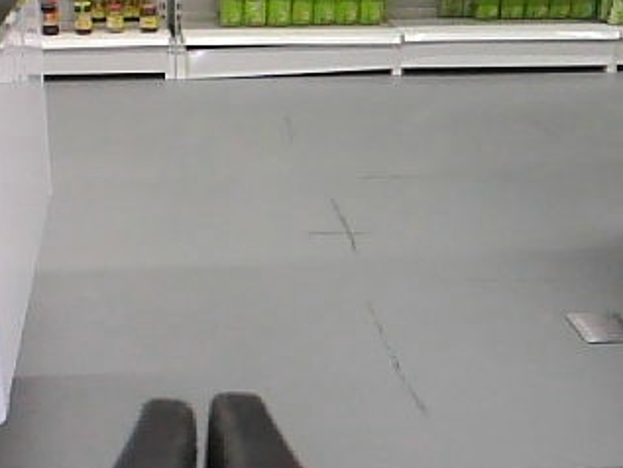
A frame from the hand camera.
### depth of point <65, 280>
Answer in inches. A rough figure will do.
87 inches

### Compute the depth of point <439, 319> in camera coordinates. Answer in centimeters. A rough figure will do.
212 centimeters

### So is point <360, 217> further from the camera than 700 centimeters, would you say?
no

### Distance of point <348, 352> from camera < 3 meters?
yes

